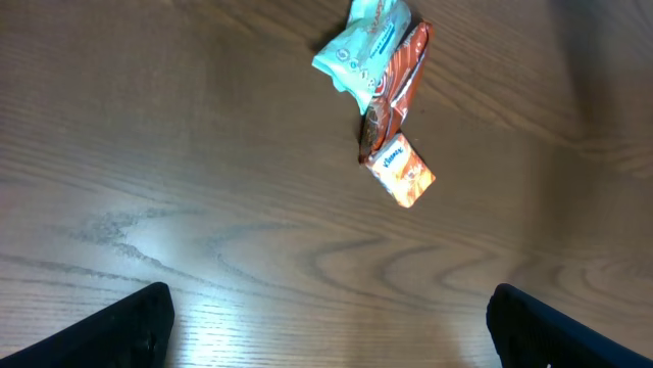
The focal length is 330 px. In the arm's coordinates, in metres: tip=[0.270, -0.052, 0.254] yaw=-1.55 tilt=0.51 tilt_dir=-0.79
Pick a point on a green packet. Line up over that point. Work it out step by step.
Green packet: at (352, 59)
Going straight down, the gripper lands at: (229, 190)
Error right in the picture ≈ 0.117 m
Error up in the picture ≈ 0.133 m
Picture right, in the arm's axes = (cos(yaw), sin(yaw)) = (cos(-1.55), sin(-1.55)) = (0.021, -1.000)
Picture up, in the arm's axes = (-sin(yaw), cos(yaw)) = (1.000, 0.021)
Move = error right × picture right + error up × picture up = 0.117 × (0.021, -1.000) + 0.133 × (1.000, 0.021) = (0.135, -0.114) m
Target = tip + move = (0.270, -0.052) + (0.135, -0.114) = (0.405, -0.166) m
Distance to move = √(0.135² + (-0.114)²) = 0.177 m
Already lined up (within 0.02 m)? 0.177 ≥ 0.02, so no
